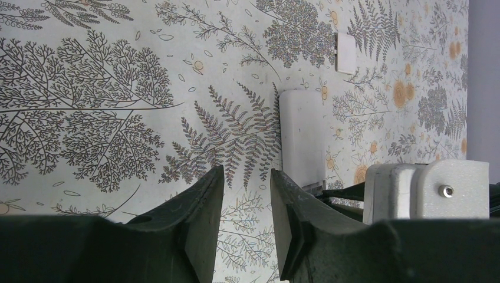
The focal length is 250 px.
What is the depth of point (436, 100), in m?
0.516
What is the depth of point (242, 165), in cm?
23.9
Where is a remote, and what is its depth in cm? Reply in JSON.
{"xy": [302, 137], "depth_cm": 25.9}
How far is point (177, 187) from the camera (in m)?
0.203
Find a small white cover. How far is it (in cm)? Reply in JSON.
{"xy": [344, 52], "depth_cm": 32.0}
